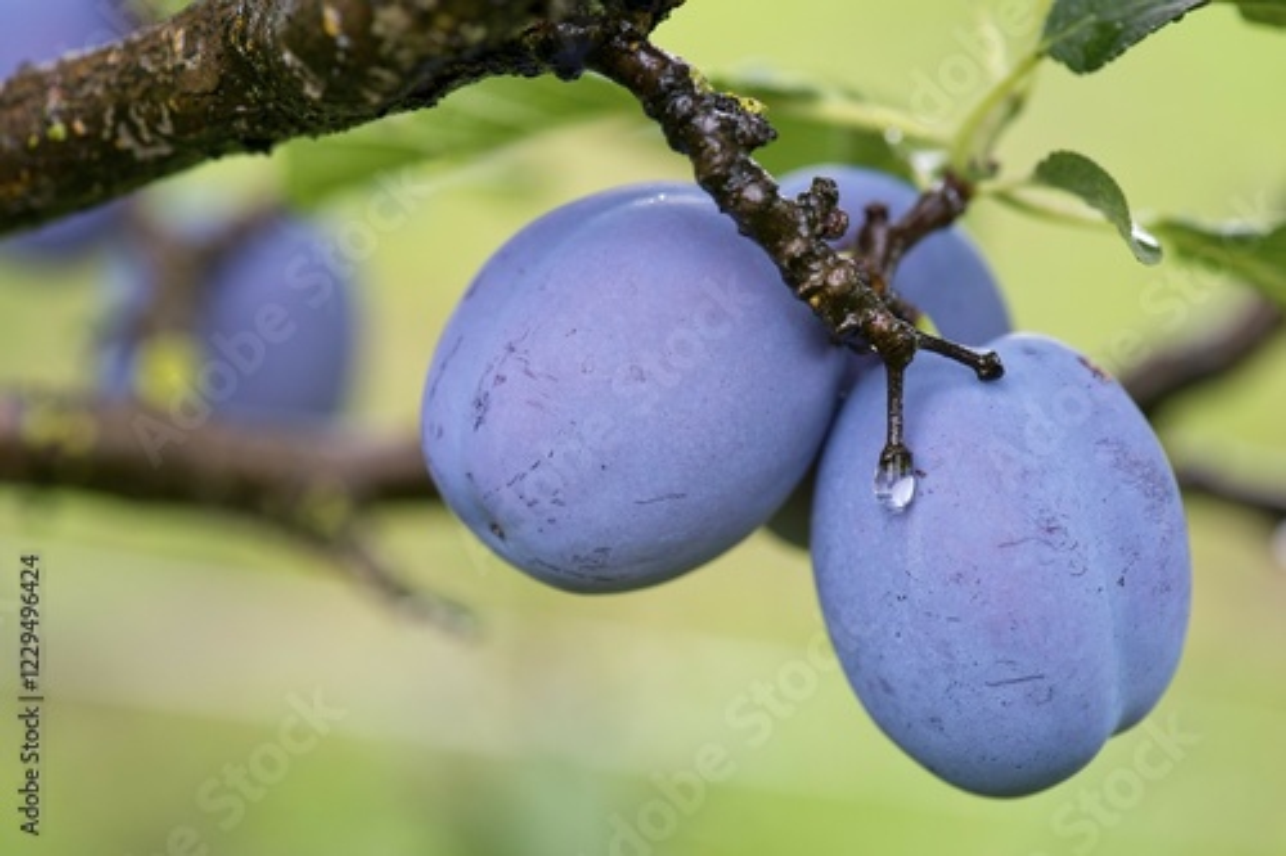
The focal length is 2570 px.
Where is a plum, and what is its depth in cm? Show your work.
Pixel: (1004, 566)
Edge pixels: (999, 340), (1009, 793)
Size in pixels = √((1009 − 999)² + (793 − 340)²) = 453 px
Actual size ≈ 4.8 cm
Depth = focal length × actual size / size in pixels = 2570 × 4.8 / 453 = 27.2 cm
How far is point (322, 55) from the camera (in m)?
0.239
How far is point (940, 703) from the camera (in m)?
0.271
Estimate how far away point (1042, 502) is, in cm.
27.0
